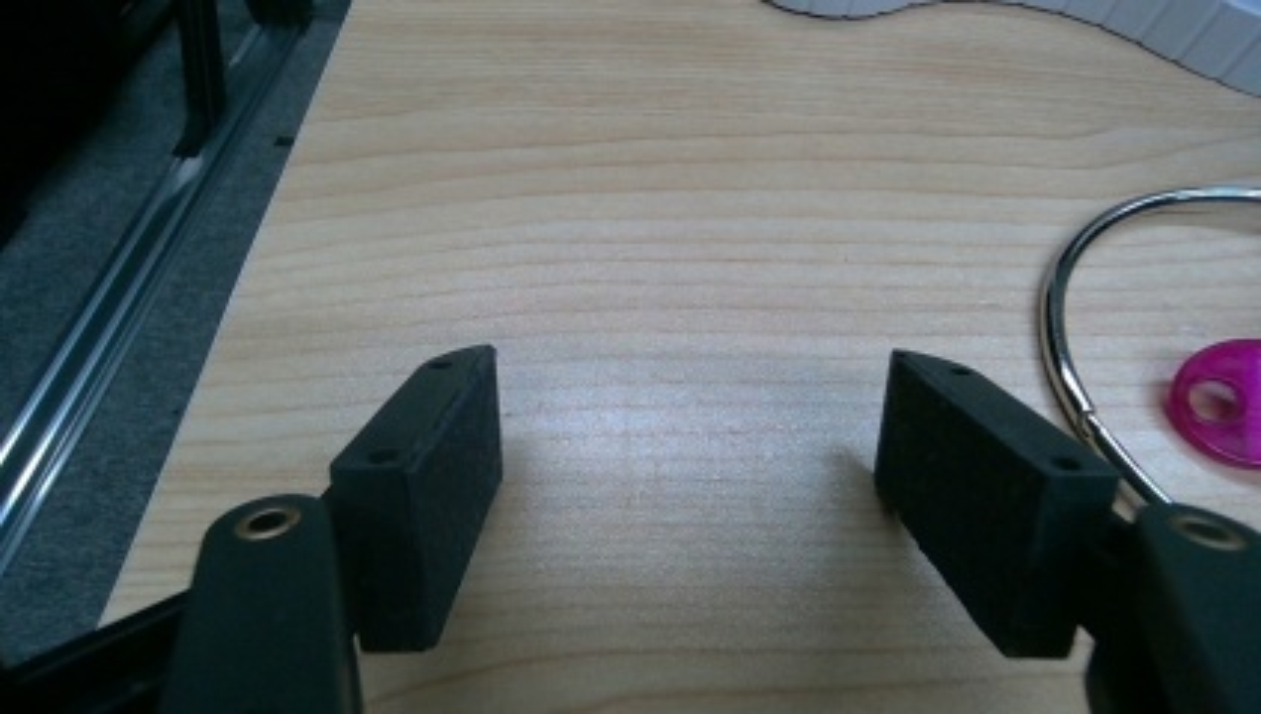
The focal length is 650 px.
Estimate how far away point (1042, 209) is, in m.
0.137
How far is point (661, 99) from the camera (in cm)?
15.3
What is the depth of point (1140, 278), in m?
0.129
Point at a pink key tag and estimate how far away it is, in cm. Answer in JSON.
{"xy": [1214, 394], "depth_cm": 11.4}
